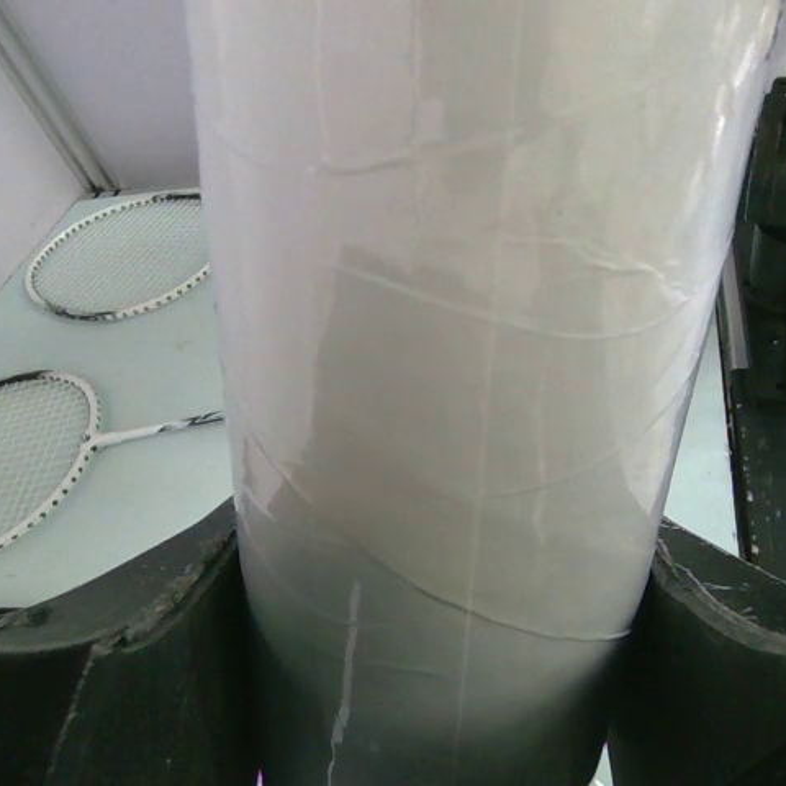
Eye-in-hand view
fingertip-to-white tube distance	0.101 meters
